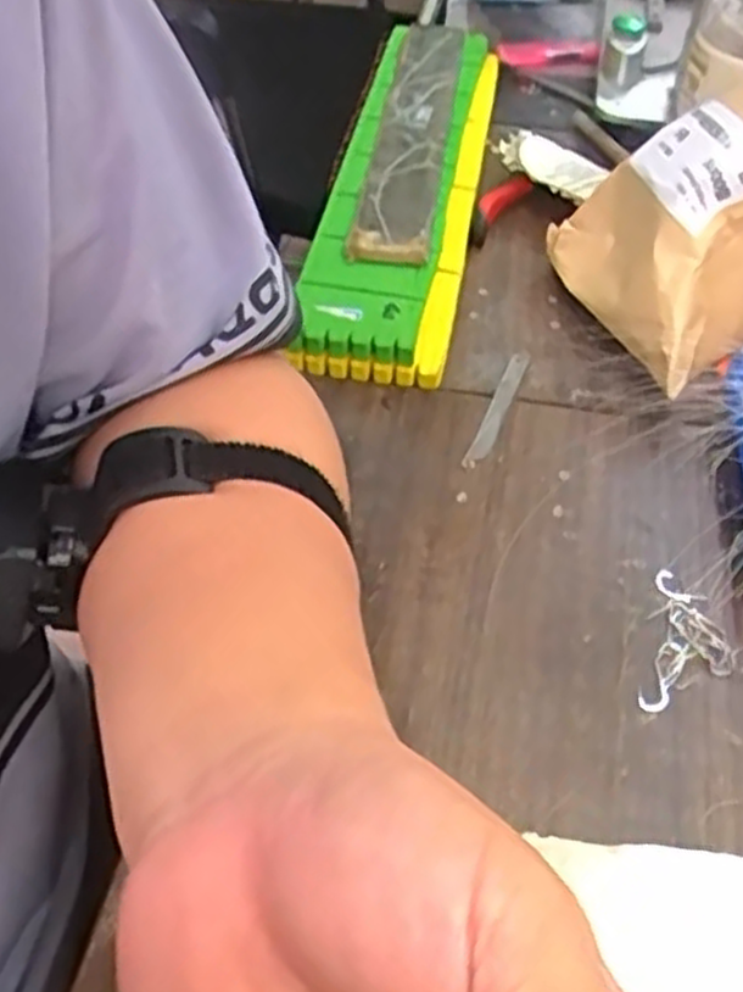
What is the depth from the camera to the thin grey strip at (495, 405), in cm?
45.4
